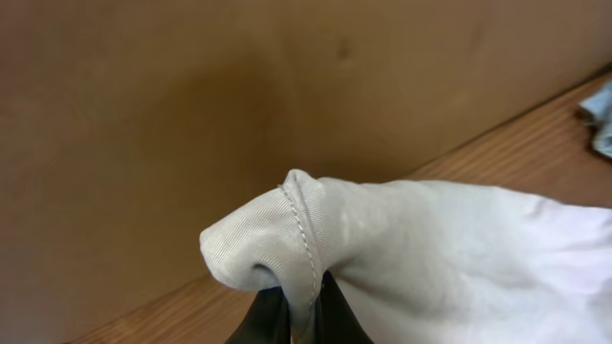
Camera-wise, point <514, 256> or point <250, 100>, which is closer? Answer in a sentence.
=> Point <250, 100> is nearer.
between point <261, 148> and point <5, 153> which is further from camera
Answer in a sentence.
=> I think point <261, 148>.
If I'm looking through this camera, how far away is point <428, 91> in millimeters? Tell me briefly.
=> Approximately 231 mm.
Range to point <417, 65> in millimeters? Tell me briefly.
=> Roughly 200 mm.
What's the range from the camera to point <479, 31> in millimeters? Answer in a sentence.
=> I'd estimate 198 mm.
How far is it from point <428, 91> over to point <261, 148> in millimeters? Tell me briefly.
=> 132 mm or so.
